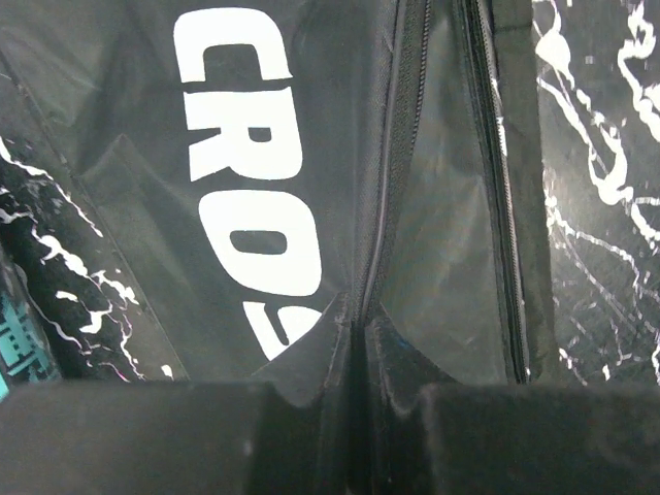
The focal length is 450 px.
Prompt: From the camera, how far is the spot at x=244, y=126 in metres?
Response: 0.225 m

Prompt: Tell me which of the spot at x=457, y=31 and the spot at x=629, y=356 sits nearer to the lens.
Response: the spot at x=457, y=31

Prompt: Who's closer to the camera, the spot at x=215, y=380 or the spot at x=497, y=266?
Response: the spot at x=497, y=266

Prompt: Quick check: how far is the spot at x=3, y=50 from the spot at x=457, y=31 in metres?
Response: 0.220 m

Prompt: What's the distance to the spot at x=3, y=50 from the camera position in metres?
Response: 0.231 m

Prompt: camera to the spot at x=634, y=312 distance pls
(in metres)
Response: 0.238 m

